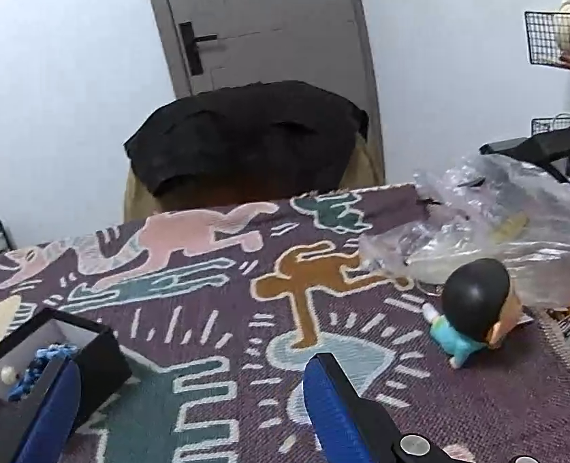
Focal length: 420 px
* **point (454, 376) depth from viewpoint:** 0.310 meters.
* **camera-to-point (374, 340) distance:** 0.365 meters.
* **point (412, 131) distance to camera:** 1.566 meters.
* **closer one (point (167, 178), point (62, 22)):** Point (167, 178).
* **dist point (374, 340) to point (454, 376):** 0.084 meters.
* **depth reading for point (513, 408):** 0.267 meters.
